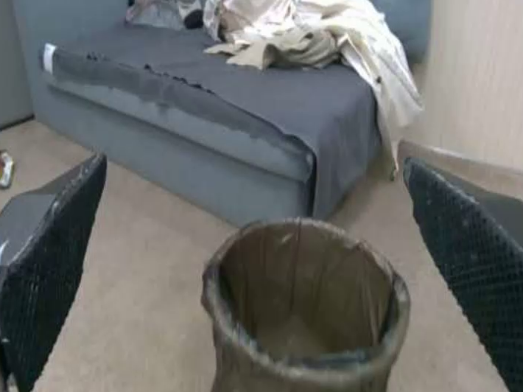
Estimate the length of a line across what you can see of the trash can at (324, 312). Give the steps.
Actual size ≈ 23.8 cm
Endpoints: (207, 312), (409, 312)
Apparent size = 409 - 207 = 202 px
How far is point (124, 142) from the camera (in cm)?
127.7
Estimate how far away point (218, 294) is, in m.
0.46
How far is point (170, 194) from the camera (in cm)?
117.4
